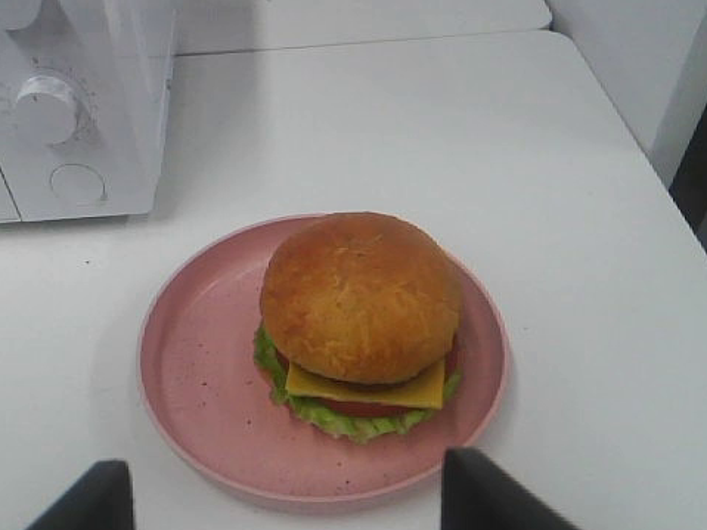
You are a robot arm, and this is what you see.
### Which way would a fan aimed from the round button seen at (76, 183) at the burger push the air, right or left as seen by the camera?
Right.

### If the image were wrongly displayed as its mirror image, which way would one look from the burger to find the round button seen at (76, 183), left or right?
Right.

